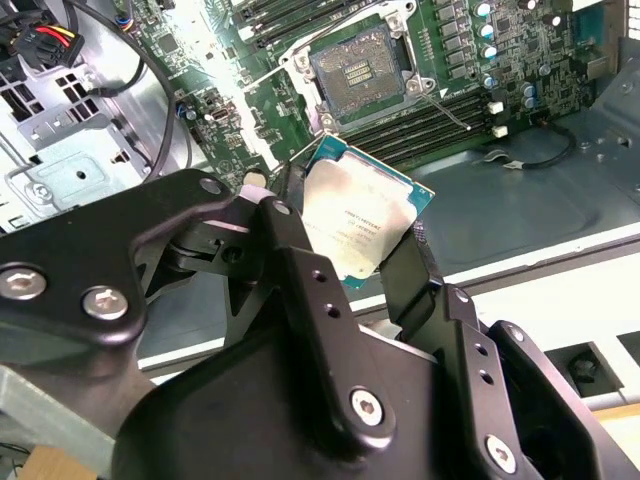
The picture puts the green circuit board at a depth of 28.4 cm.
The distance of the chip at pixel (356, 70) from the green circuit board at pixel (365, 49) is about 1.6 cm.
For the chip at pixel (356, 70), the width is 5.8 cm.
